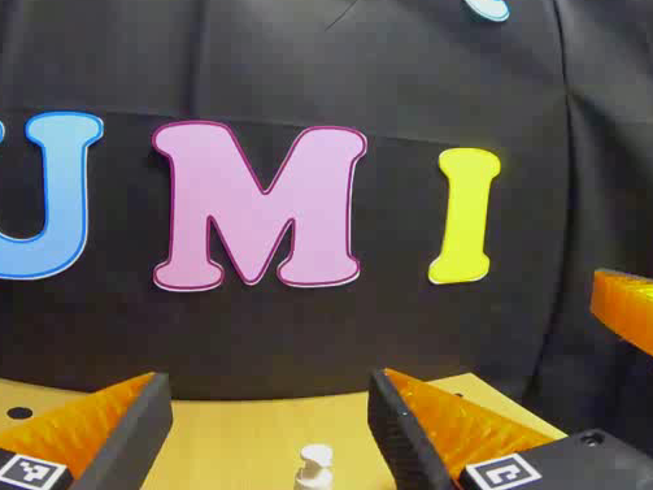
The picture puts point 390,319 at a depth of 79 cm.
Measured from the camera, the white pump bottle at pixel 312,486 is 41 cm away.
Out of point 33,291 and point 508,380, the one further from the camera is point 508,380.
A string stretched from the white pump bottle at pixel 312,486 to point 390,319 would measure 44 cm.
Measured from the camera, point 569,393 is 85 cm away.
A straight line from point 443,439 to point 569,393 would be 102 cm long.
